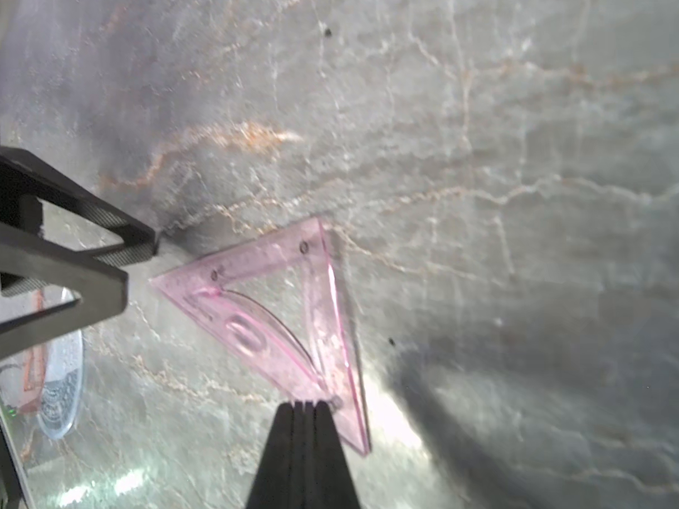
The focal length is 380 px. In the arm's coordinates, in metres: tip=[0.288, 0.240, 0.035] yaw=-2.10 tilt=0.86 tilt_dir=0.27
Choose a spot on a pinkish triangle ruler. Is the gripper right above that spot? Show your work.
Pinkish triangle ruler: pixel (318, 372)
Spot straight below the gripper: (356, 396)
Offset right in the picture ~ -0.014 m
Offset up in the picture ~ 0.004 m
Picture right, in the arm's axes = (cos(yaw), sin(yaw)) = (cos(-2.10), sin(-2.10)) = (-0.505, -0.863)
Picture up, in the arm's axes = (-sin(yaw), cos(yaw)) = (0.863, -0.505)
Move = offset right * picture right + offset up * picture up = -0.014 * (-0.505, -0.863) + 0.004 * (0.863, -0.505) = (0.011, 0.010) m
New position = tip + move = (0.288, 0.240) + (0.011, 0.010) = (0.299, 0.250) m
Length of the move = sqrt(0.011**2 + 0.010**2) = 0.015 m
Lined up (within 0.02 m)? 0.015 < 0.02, so yes
